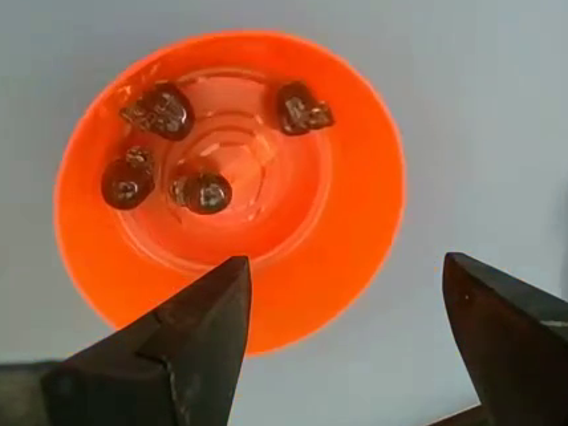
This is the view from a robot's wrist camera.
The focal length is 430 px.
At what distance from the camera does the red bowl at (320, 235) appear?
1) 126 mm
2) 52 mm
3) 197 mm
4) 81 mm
3
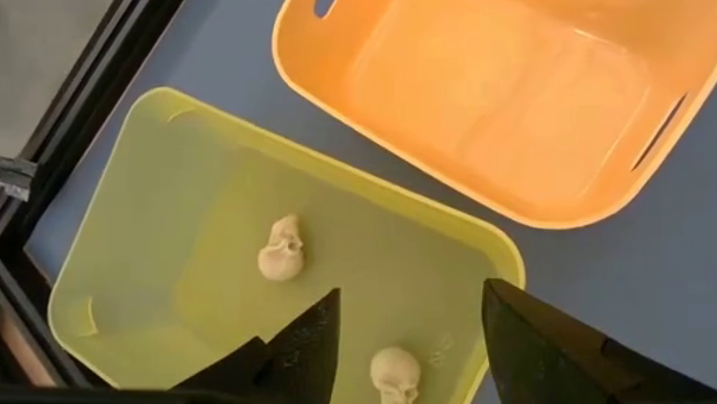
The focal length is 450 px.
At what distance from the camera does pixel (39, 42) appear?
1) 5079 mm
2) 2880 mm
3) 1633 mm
3
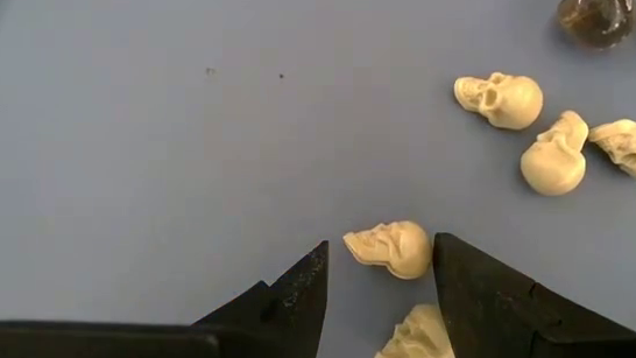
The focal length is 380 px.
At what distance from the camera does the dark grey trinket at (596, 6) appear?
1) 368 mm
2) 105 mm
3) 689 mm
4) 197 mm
2
